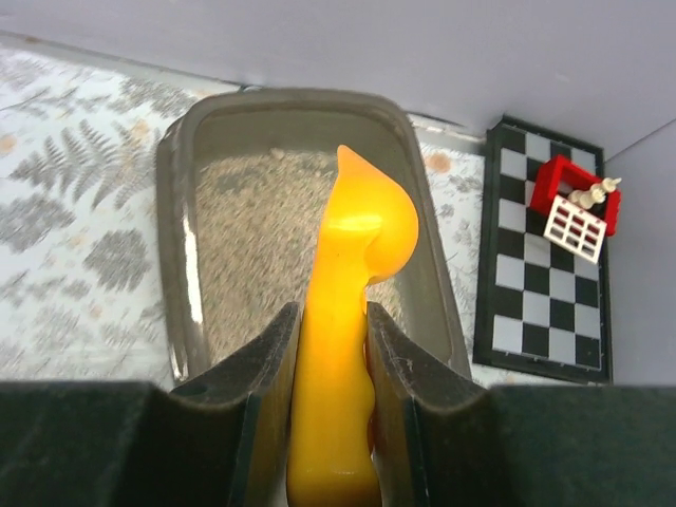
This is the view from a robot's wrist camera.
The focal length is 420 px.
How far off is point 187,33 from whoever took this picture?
0.440 metres

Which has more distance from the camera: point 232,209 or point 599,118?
point 599,118

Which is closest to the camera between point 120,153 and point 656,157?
point 120,153

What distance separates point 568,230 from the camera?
0.472 metres

